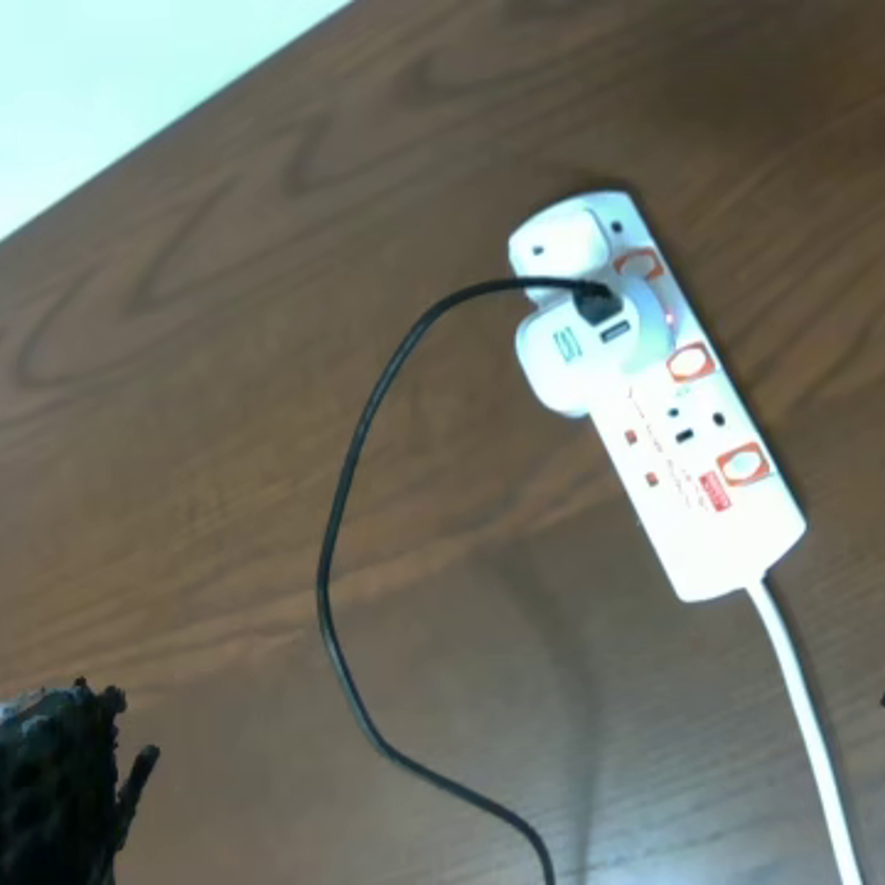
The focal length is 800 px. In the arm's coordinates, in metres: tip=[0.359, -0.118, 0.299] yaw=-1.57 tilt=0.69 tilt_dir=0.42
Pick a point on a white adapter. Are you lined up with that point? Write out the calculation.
White adapter: at (623, 367)
Where the gripper would land if it went straight down: (692, 632)
Gap right in the image: about -0.021 m
Gap up in the image: about 0.116 m
Image right, in the arm's axes = (cos(yaw), sin(yaw)) = (cos(-1.57), sin(-1.57)) = (0.001, -1.000)
Image up, in the arm's axes = (-sin(yaw), cos(yaw)) = (1.000, 0.001)
Move = gap right * image right + gap up * image up = -0.021 * (0.001, -1.000) + 0.116 * (1.000, 0.001) = (0.116, 0.021) m
Target = tip + move = (0.359, -0.118) + (0.116, 0.021) = (0.475, -0.097) m
Distance to move = sqrt(0.116^2 + 0.021^2) = 0.118 m
Lined up (within 0.02 m)? 0.118 >= 0.02, so no
